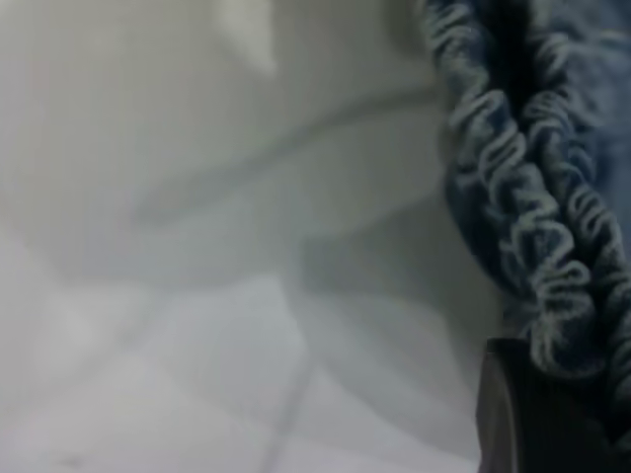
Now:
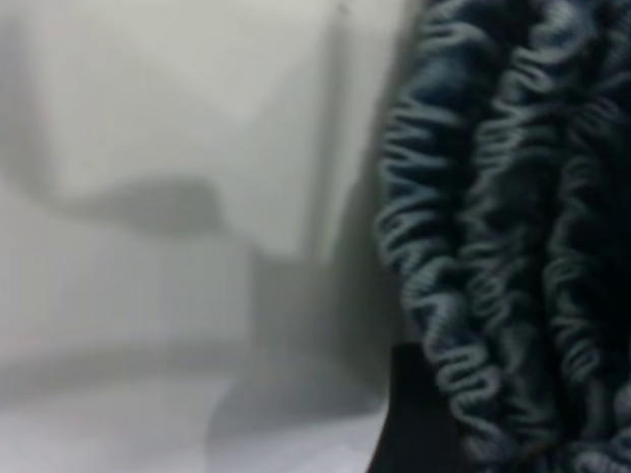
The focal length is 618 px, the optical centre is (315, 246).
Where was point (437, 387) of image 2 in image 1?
on the gripper
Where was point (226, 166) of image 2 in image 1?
out of view
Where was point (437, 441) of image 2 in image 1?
on the gripper
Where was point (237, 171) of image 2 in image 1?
out of view
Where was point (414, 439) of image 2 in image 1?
on the gripper
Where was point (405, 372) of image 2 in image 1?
on the gripper
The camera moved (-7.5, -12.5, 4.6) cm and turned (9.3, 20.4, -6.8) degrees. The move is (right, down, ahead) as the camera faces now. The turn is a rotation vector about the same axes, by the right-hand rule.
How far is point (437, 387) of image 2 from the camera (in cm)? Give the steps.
In image 1: it moves with the camera, so can't triangulate
Depth ≈ 10.6 cm
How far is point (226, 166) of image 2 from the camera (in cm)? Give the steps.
In image 1: out of view, so can't triangulate
Depth ≈ 10.1 cm
